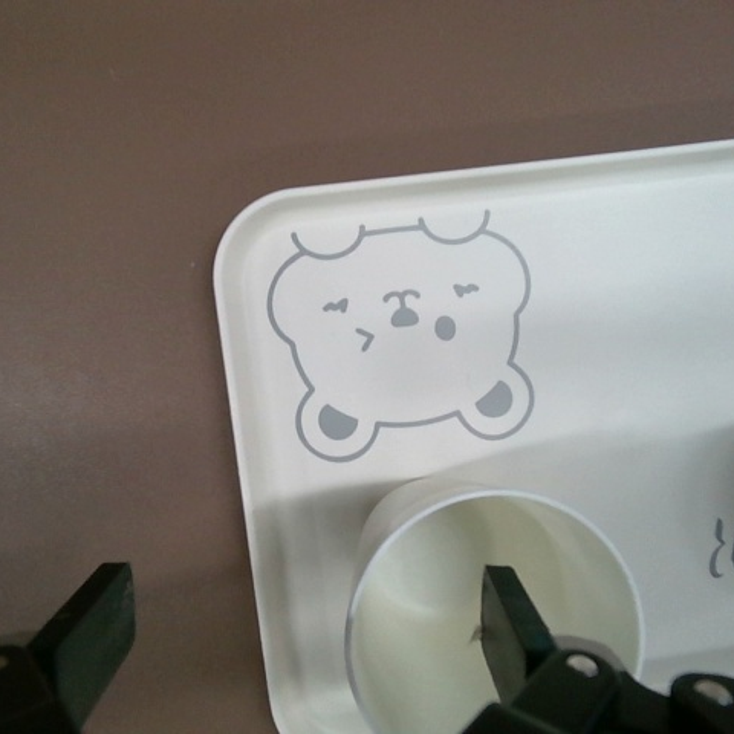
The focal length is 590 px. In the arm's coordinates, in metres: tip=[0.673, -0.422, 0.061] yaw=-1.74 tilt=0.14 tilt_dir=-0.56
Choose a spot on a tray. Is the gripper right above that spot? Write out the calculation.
Tray: pixel (613, 306)
Going straight down, the gripper lands at: (309, 542)
Offset right in the picture ≈ 0.124 m
Offset up in the picture ≈ 0.090 m
Picture right, in the arm's axes = (cos(yaw), sin(yaw)) = (cos(-1.74), sin(-1.74)) = (-0.168, -0.986)
Picture up, in the arm's axes = (-sin(yaw), cos(yaw)) = (0.986, -0.168)
Move = offset right × picture right + offset up × picture up = 0.124 × (-0.168, -0.986) + 0.090 × (0.986, -0.168) = (0.068, -0.137) m
Target = tip + move = (0.673, -0.422) + (0.068, -0.137) = (0.741, -0.559) m
Distance to move = √(0.068² + (-0.137)²) = 0.153 m
Lined up (within 0.02 m)? 0.153 ≥ 0.02, so no
